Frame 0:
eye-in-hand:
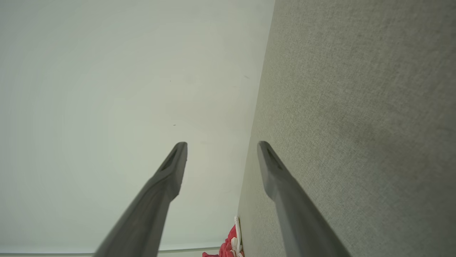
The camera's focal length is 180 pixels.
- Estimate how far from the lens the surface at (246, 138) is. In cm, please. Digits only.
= 66.6
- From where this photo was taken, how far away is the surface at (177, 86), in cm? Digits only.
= 54.5
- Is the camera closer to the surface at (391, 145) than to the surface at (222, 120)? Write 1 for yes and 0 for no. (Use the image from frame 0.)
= 1
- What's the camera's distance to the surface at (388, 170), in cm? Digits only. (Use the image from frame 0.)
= 10.4
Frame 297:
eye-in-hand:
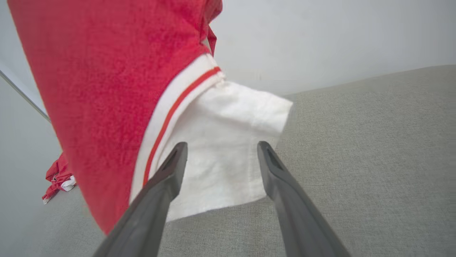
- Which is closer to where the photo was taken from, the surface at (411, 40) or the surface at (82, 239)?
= surface at (82, 239)
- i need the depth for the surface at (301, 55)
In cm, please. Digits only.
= 47.4
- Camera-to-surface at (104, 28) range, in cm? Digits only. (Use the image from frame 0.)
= 45.0
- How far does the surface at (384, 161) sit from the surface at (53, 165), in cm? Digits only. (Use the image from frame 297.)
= 72.7
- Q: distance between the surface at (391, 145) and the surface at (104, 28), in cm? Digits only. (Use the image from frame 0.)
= 61.6
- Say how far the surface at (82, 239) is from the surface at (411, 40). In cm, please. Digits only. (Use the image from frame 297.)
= 80.8
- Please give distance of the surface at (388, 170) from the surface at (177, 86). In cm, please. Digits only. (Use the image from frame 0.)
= 53.3
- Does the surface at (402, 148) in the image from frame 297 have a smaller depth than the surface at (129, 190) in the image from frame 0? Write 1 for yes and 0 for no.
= 1
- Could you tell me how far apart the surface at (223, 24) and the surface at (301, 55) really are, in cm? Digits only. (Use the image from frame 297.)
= 23.0
